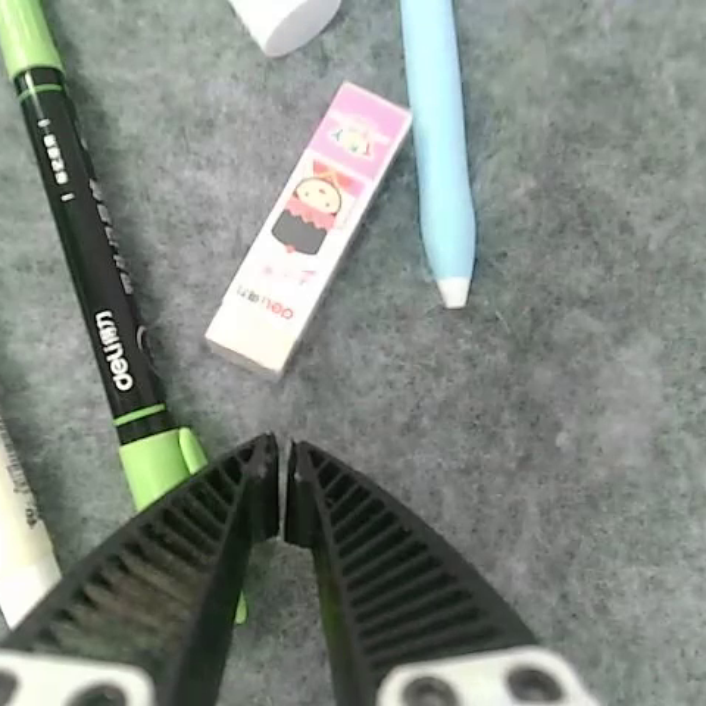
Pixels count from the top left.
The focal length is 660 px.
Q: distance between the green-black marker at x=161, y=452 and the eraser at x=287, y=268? About 4.2 cm.
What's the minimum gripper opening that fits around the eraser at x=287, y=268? About 1.6 cm.
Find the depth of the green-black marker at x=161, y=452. About 12.4 cm.
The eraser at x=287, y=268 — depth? About 12.6 cm.
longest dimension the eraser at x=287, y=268 About 5.9 cm.
